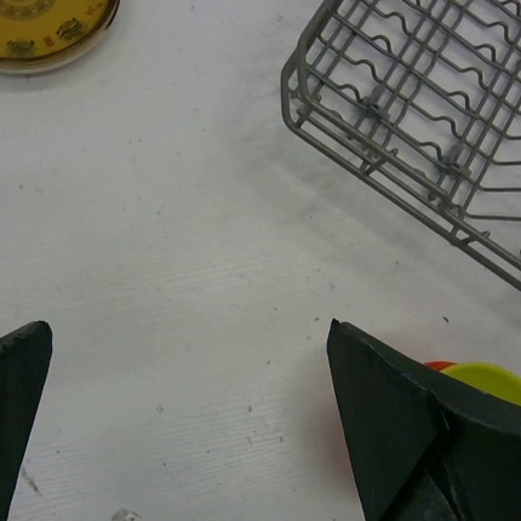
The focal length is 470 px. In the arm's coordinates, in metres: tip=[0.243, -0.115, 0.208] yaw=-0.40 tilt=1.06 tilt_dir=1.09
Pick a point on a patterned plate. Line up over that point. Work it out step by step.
Patterned plate: pixel (18, 27)
Going straight down, the gripper lands at: (156, 367)
Gap right in the image ≈ -0.108 m
Gap up in the image ≈ 0.245 m
Image right, in the arm's axes = (cos(yaw), sin(yaw)) = (cos(-0.40), sin(-0.40)) = (0.921, -0.389)
Image up, in the arm's axes = (-sin(yaw), cos(yaw)) = (0.389, 0.921)
Move = gap right × image right + gap up × image up = -0.108 × (0.921, -0.389) + 0.245 × (0.389, 0.921) = (-0.004, 0.268) m
Target = tip + move = (0.243, -0.115) + (-0.004, 0.268) = (0.239, 0.153) m
Distance to move = √((-0.004)² + 0.268²) = 0.268 m
Lined up before moving (within 0.02 m)? 0.268 ≥ 0.02, so no
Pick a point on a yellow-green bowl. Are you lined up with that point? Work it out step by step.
Yellow-green bowl: pixel (490, 378)
Going straight down, the gripper lands at: (156, 367)
Gap right in the image ≈ 0.202 m
Gap up in the image ≈ -0.009 m
Image right, in the arm's axes = (cos(yaw), sin(yaw)) = (cos(-0.40), sin(-0.40)) = (0.921, -0.389)
Image up, in the arm's axes = (-sin(yaw), cos(yaw)) = (0.389, 0.921)
Move = gap right × image right + gap up × image up = 0.202 × (0.921, -0.389) + (-0.009) × (0.389, 0.921) = (0.183, -0.087) m
Target = tip + move = (0.243, -0.115) + (0.183, -0.087) = (0.426, -0.202) m
Distance to move = √(0.183² + (-0.087)²) = 0.203 m
Lined up (within 0.02 m)? 0.203 ≥ 0.02, so no
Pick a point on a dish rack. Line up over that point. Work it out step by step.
Dish rack: pixel (444, 91)
Going straight down, the gripper lands at: (156, 367)
Gap right in the image ≈ 0.239 m
Gap up in the image ≈ 0.233 m
Image right, in the arm's axes = (cos(yaw), sin(yaw)) = (cos(-0.40), sin(-0.40)) = (0.921, -0.389)
Image up, in the arm's axes = (-sin(yaw), cos(yaw)) = (0.389, 0.921)
Move = gap right × image right + gap up × image up = 0.239 × (0.921, -0.389) + 0.233 × (0.389, 0.921) = (0.311, 0.122) m
Target = tip + move = (0.243, -0.115) + (0.311, 0.122) = (0.554, 0.007) m
Distance to move = √(0.311² + 0.122²) = 0.334 m
Lined up before moving (within 0.02 m)? 0.334 ≥ 0.02, so no
